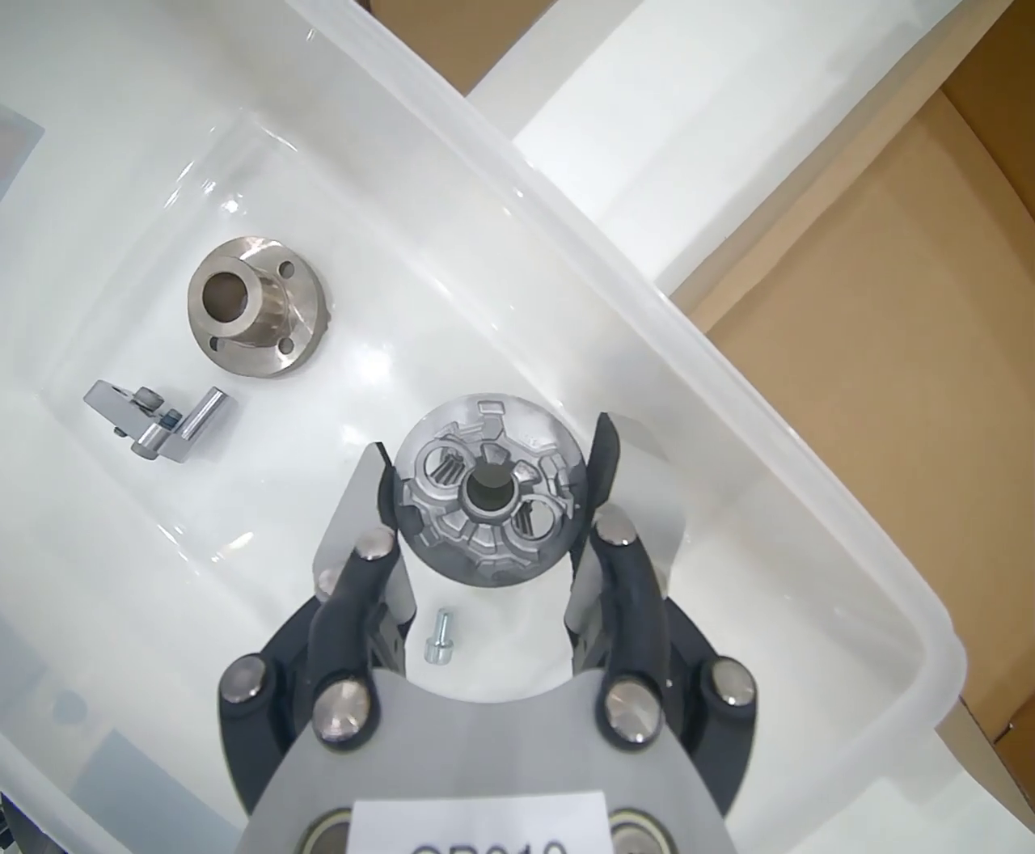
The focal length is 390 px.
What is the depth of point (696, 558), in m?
0.173
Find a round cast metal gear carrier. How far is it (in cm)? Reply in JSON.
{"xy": [489, 497], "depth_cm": 10.1}
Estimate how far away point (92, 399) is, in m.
0.145
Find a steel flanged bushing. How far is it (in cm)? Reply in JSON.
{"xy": [257, 302], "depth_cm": 14.1}
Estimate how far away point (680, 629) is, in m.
0.074
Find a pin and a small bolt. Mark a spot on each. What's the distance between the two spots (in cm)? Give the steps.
Pin: at (158, 421), depth ≈ 15.1 cm
Small bolt: at (441, 639), depth ≈ 17.4 cm
Offset in the image plane ≈ 14.7 cm
Depth offset = 17.4 - 15.1 = 2.3 cm
Total distance = √(offset in the image plane² + depth offset²) = √(14.7² + 2.3²) = 14.9 cm
